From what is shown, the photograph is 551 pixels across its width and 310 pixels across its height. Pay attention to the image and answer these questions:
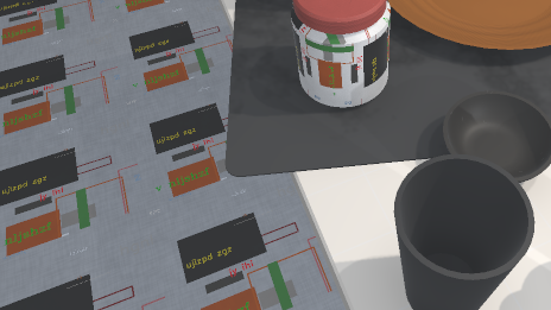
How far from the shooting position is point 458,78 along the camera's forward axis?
0.437m

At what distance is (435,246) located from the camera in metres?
0.347

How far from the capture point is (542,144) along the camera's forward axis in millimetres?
375

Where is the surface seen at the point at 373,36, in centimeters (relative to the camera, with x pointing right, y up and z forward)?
(6.9, 8.3, 37.4)

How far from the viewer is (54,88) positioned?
1.804 meters

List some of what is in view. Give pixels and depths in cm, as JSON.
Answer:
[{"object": "jar", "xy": [341, 32], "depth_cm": 36.8}]

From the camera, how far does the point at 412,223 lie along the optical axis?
31.2cm

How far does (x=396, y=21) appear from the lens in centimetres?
48.5

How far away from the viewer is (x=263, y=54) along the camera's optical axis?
0.482 metres

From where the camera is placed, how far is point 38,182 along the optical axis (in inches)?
63.21
